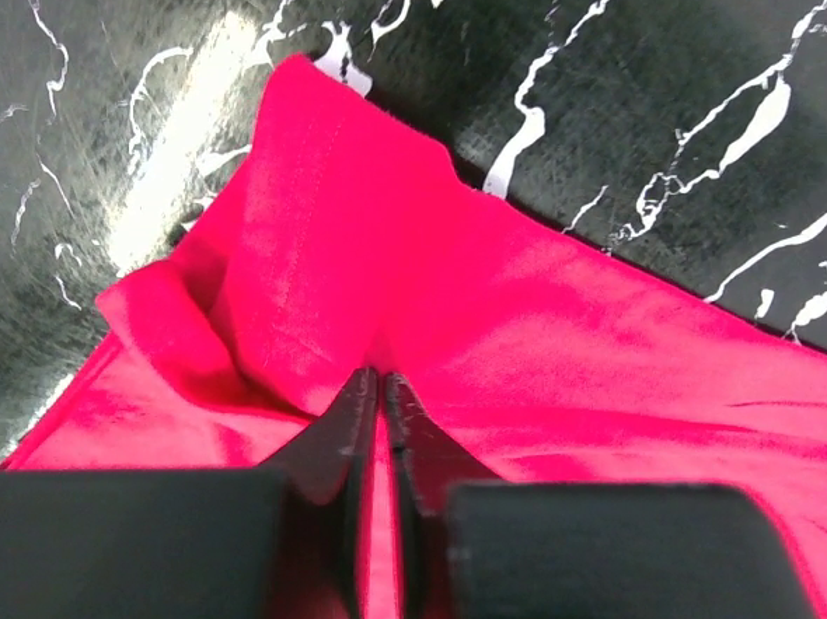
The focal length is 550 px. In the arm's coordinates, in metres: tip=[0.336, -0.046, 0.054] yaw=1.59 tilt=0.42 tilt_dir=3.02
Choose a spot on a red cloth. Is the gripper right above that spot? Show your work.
Red cloth: at (345, 252)
Spot straight below the gripper: (375, 318)
Error right in the picture: about -0.009 m
Error up in the picture: about 0.027 m
Picture right, in the arm's axes = (cos(yaw), sin(yaw)) = (cos(1.59), sin(1.59)) = (-0.019, 1.000)
Picture up, in the arm's axes = (-sin(yaw), cos(yaw)) = (-1.000, -0.019)
Move = error right * picture right + error up * picture up = -0.009 * (-0.019, 1.000) + 0.027 * (-1.000, -0.019) = (-0.027, -0.010) m
Target = tip + move = (0.336, -0.046) + (-0.027, -0.010) = (0.309, -0.056) m
Distance to move = sqrt((-0.027)^2 + (-0.010)^2) = 0.029 m
Lined up (within 0.02 m)? 0.029 >= 0.02, so no
